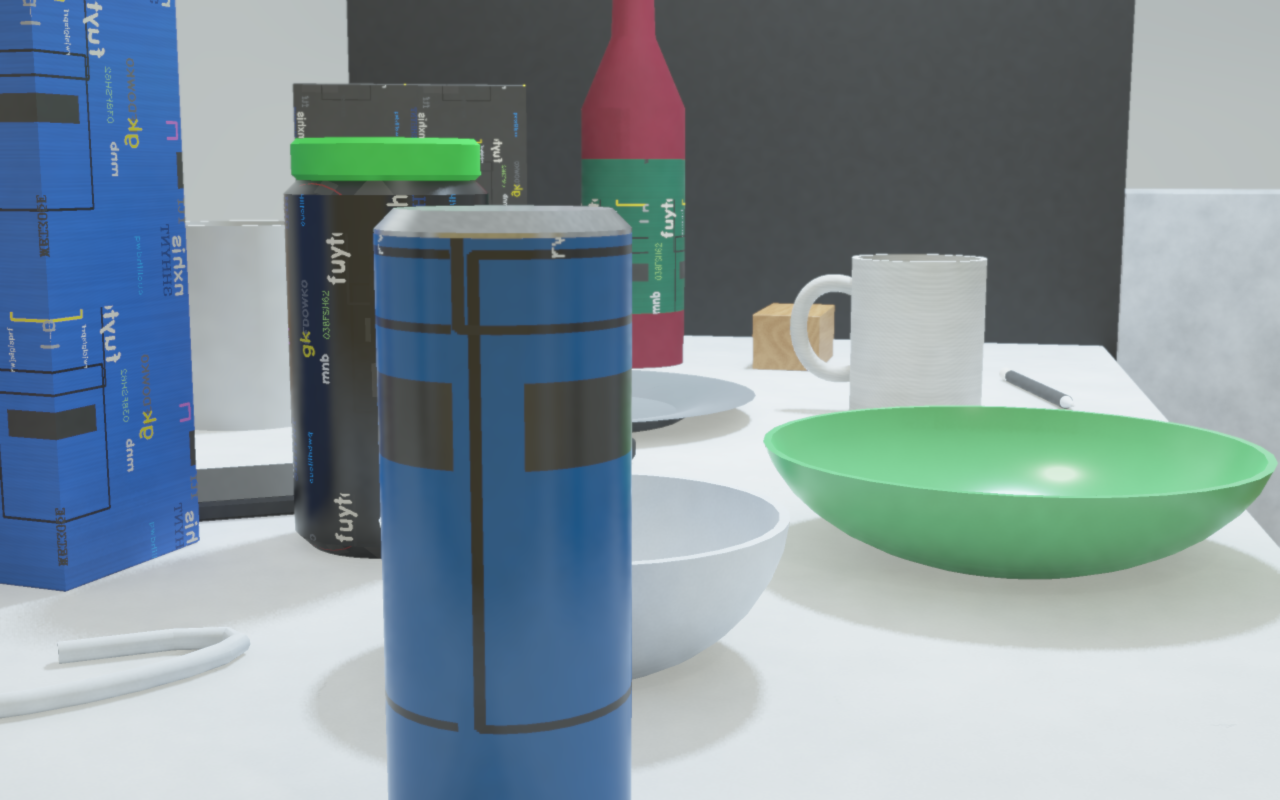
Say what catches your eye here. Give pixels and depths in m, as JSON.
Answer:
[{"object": "block", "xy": [778, 341], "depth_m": 1.056}, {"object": "pen", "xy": [1037, 388], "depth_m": 0.931}]

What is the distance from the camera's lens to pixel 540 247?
11.05 inches

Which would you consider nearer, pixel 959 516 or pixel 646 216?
pixel 959 516

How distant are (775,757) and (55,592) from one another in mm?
271

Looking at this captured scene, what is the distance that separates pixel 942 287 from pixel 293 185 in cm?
41.0

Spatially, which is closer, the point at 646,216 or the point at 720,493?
the point at 720,493

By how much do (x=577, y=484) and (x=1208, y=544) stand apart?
0.36m

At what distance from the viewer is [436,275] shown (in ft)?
0.93

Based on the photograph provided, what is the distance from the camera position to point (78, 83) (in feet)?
1.61

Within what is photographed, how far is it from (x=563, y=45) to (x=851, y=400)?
535 millimetres

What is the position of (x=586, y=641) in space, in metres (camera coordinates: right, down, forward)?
(-0.011, 0.049, 0.298)

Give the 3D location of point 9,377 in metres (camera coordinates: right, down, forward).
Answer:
(-0.212, -0.008, 0.494)

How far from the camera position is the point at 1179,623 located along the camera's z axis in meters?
0.47

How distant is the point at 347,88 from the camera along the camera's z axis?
1.01 meters

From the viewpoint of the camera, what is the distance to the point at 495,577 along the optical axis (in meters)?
0.29

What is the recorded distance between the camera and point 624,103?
3.410ft

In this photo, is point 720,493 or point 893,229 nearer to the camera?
point 720,493

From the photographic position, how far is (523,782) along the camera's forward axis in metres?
0.30
